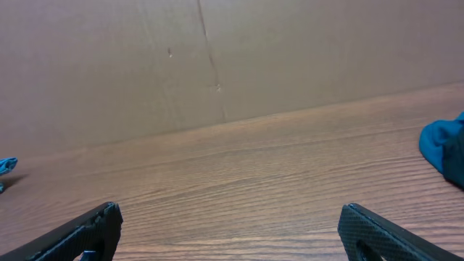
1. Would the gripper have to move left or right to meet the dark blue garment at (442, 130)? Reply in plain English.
With respect to the fingers, the dark blue garment at (442, 130) is located on the right.
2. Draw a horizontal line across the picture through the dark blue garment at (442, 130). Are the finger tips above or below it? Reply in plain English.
The finger tips appear below the dark blue garment at (442, 130) in the picture.
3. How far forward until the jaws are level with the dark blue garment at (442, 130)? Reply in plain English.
The approach-axis offset between the TCP and the dark blue garment at (442, 130) is 26.7 cm.
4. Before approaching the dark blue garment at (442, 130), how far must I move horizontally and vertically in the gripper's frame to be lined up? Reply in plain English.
To line the gripper up with the dark blue garment at (442, 130) in its own frame, it should move 33.6 cm to the right and 8.3 cm down.
